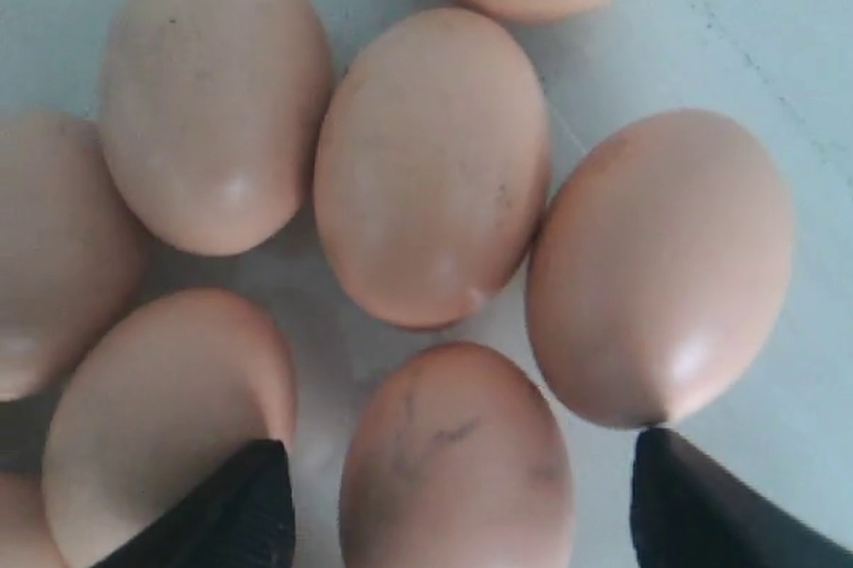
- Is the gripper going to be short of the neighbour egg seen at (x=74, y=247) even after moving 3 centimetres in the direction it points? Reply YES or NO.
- NO
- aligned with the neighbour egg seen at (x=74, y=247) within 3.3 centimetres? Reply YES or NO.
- NO
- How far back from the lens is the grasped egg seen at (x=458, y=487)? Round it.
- 11 centimetres
